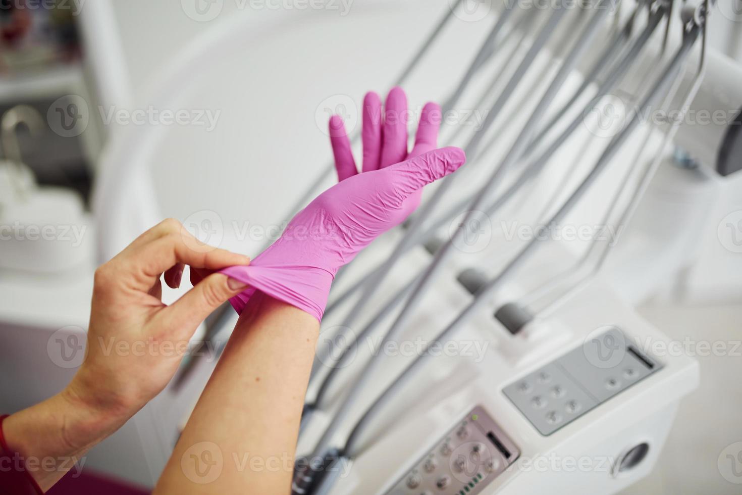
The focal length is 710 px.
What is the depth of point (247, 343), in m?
0.528
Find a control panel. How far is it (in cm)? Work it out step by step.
Position in the image: (579, 381)
Opposite edges: (520, 410), (639, 351)
Size in pixels = sqrt((639 - 520)^2 + (410 - 351)^2) = 133 px
True size: about 12.0 cm
Distance from the camera = focal length * true size / size in pixels = 710 * 12.0 / 133 = 64.1 cm
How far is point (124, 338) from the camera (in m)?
0.511
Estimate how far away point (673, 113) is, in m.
0.645
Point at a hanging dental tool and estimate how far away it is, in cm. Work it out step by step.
Position in the image: (529, 249)
Opposite edges: (343, 453), (703, 19)
Size in pixels = sqrt((703 - 343)^2 + (453 - 19)^2) = 564 px
True size: about 50.5 cm
Distance from the camera = focal length * true size / size in pixels = 710 * 50.5 / 564 = 63.6 cm
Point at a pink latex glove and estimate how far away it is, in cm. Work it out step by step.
Position in the image: (351, 206)
Opposite edges: (240, 311), (438, 108)
Size in pixels = sqrt((438 - 240)^2 + (311 - 108)^2) = 284 px
True size: about 22.0 cm
Distance from the camera = focal length * true size / size in pixels = 710 * 22.0 / 284 = 55.0 cm
